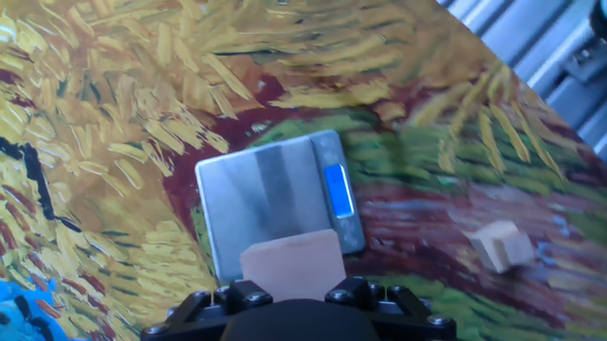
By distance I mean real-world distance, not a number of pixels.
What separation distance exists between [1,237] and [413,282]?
356 millimetres

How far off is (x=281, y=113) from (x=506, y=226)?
20.6 cm

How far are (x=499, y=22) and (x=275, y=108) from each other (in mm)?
213

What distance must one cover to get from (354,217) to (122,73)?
241 millimetres

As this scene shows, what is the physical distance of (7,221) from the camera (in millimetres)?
373

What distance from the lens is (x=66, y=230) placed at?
0.371 m

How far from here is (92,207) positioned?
0.373 meters

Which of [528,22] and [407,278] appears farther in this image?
[528,22]

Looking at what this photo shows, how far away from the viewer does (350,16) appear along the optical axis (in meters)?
0.383

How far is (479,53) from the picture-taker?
0.378 meters

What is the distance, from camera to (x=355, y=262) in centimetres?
36.1

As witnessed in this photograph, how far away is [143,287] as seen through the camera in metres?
0.364

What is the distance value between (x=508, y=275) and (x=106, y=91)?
1.247ft

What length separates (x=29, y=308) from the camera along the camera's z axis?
36.5 cm

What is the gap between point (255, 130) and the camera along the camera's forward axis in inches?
14.80

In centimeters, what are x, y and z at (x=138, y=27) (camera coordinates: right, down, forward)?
(-15.0, -12.5, 38.7)

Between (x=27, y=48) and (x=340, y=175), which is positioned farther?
(x=27, y=48)

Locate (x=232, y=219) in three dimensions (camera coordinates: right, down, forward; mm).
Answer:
(-61, 44, 358)

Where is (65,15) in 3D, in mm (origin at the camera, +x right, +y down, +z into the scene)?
(-217, -137, 390)

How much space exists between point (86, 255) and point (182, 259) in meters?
0.083
